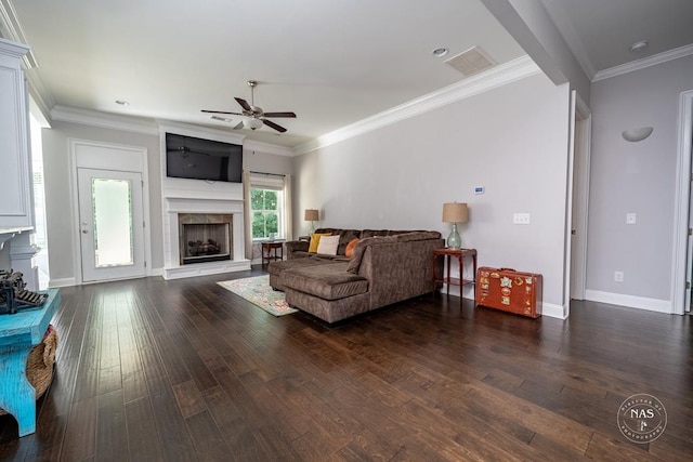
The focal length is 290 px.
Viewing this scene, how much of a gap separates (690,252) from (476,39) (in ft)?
10.6

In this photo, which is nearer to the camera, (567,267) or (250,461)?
(250,461)

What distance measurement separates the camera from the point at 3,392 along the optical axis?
4.89 feet

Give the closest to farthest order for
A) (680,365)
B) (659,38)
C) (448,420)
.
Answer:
1. (448,420)
2. (680,365)
3. (659,38)

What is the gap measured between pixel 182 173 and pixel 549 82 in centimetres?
592

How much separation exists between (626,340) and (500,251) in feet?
4.63

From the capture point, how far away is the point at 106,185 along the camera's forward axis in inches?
203

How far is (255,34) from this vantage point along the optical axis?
278cm

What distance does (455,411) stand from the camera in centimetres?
167

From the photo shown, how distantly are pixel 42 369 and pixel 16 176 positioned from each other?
4.22ft

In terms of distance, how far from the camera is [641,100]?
11.1 ft

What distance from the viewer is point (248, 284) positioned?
4816 millimetres

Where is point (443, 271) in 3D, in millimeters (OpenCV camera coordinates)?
(1422, 588, 4277)

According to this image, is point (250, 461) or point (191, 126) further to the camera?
point (191, 126)

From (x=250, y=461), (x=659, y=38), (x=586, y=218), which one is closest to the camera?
(x=250, y=461)

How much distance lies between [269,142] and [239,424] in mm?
6209

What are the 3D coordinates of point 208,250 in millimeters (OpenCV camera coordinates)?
(-2960, 418, 6250)

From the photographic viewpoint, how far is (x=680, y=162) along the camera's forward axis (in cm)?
314

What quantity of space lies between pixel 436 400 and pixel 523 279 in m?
2.08

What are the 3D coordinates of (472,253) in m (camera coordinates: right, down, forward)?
(1.66, 0.30, 3.83)

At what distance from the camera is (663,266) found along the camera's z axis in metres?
3.29

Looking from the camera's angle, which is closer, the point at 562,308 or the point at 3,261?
the point at 3,261

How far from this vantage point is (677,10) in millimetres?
2502
